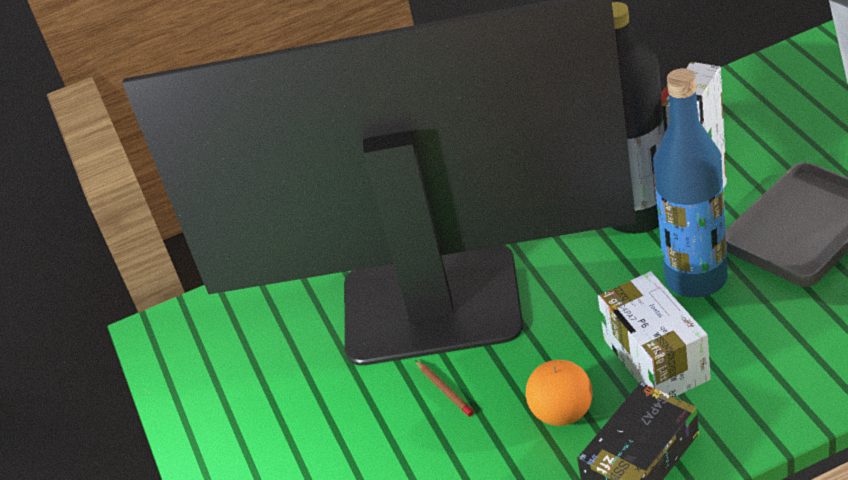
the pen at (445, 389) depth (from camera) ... 5.3 ft
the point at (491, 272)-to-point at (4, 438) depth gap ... 3.9 ft
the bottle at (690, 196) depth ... 5.1 ft
